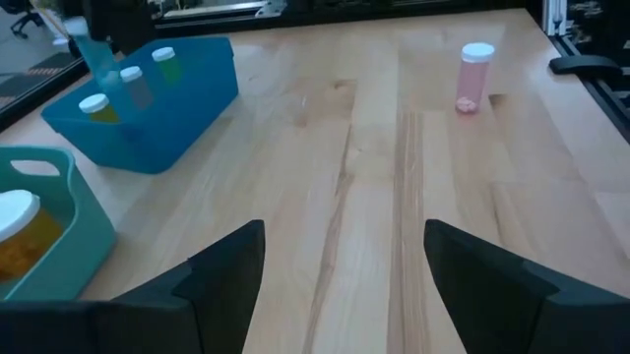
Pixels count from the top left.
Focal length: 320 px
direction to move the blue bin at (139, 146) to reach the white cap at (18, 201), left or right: left
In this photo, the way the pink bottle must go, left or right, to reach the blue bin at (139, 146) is left.
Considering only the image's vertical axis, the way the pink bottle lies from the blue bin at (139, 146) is up.
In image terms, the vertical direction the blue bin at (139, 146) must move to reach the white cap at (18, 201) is down.
